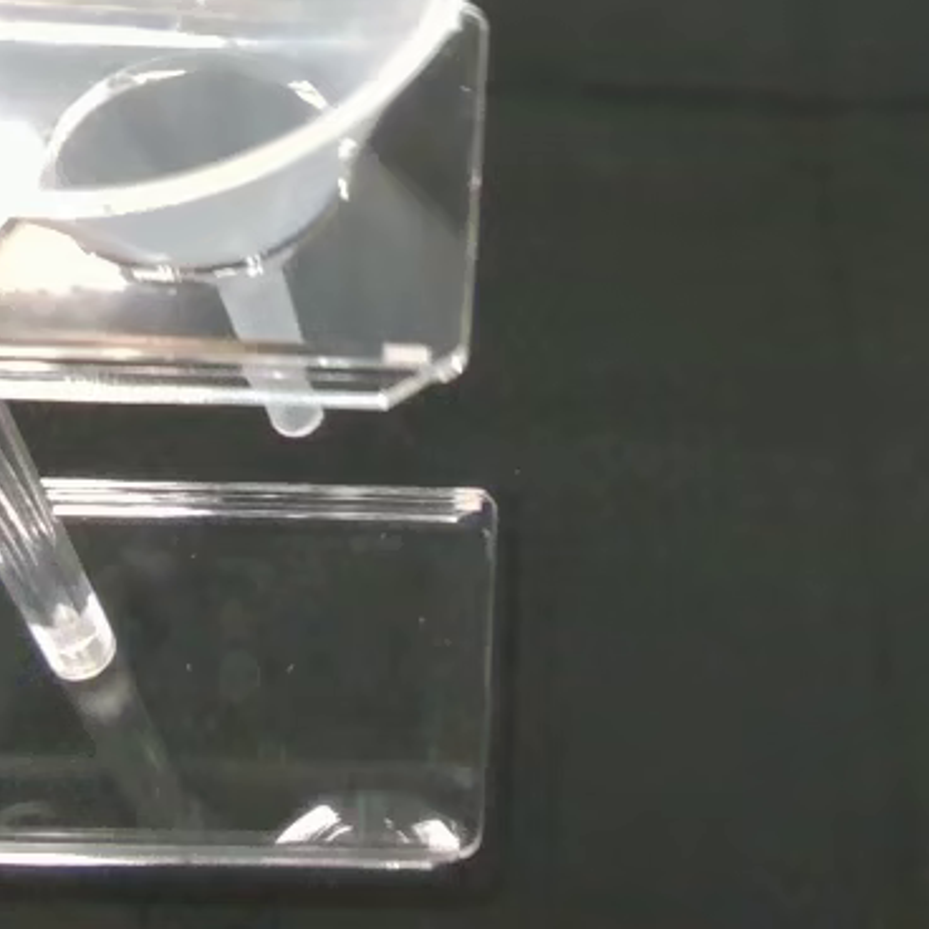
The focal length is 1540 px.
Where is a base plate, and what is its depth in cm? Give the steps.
Position in the image: (286, 713)
Endpoints: (129, 861), (134, 482)
Size in pixels = sqrt((134 - 129)^2 + (861 - 482)^2) = 379 px
Actual size ≈ 10.0 cm
Depth = focal length * actual size / size in pixels = 1540 * 10.0 / 379 = 40.6 cm
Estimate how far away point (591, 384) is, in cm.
44.1
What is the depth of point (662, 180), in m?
0.489
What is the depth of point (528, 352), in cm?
44.7
